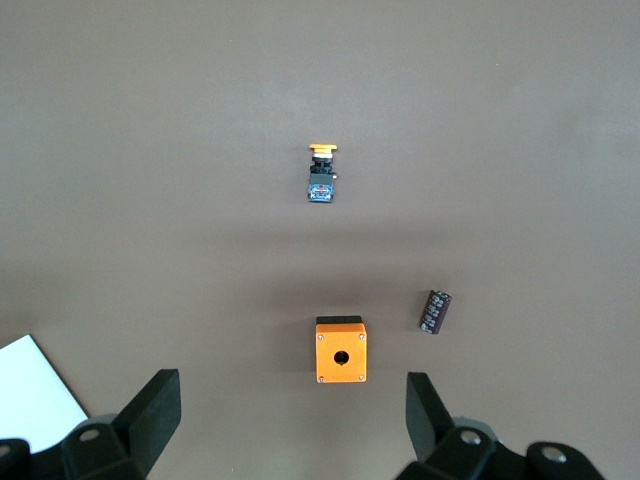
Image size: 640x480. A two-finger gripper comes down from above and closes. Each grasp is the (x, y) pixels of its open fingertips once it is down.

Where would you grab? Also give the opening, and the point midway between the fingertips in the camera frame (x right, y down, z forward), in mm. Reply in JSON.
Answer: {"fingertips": [[303, 173], [342, 175]], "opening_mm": 56, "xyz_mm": [0, -96, 555]}

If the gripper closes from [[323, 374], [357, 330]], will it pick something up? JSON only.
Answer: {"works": false, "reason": "finger_hits_object"}

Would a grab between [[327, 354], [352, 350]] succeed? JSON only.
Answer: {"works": false, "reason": "too_narrow"}

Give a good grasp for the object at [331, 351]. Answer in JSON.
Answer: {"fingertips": [[310, 348], [370, 346]]}

